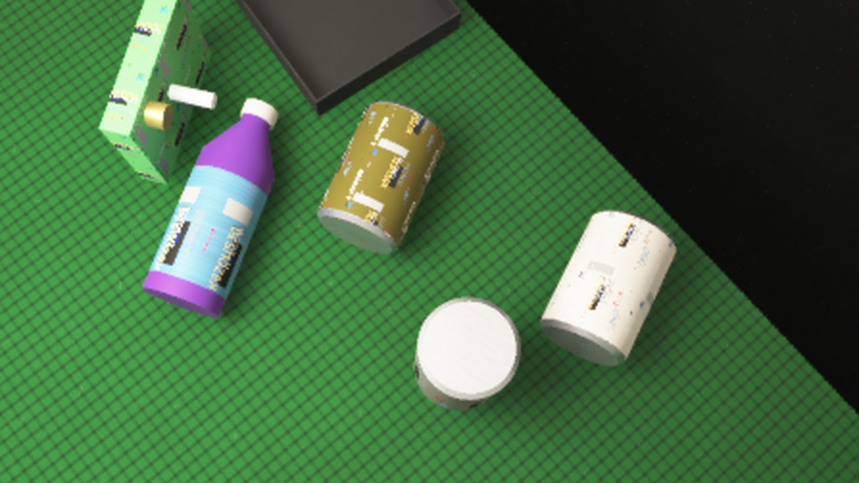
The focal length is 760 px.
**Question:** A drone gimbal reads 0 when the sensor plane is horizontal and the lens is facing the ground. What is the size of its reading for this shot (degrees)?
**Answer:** 17°

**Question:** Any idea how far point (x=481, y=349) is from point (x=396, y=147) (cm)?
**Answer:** 18 centimeters

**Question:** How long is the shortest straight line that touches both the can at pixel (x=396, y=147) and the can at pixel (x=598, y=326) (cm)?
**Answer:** 13 centimeters

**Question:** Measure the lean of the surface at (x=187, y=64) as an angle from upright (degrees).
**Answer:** 0°

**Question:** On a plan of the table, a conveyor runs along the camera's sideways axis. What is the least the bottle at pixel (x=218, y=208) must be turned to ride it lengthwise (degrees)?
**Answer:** 72°

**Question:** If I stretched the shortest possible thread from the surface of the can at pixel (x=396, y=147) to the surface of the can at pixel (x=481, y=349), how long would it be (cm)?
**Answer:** 7 centimeters

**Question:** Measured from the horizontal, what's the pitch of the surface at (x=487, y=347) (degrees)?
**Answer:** 0°

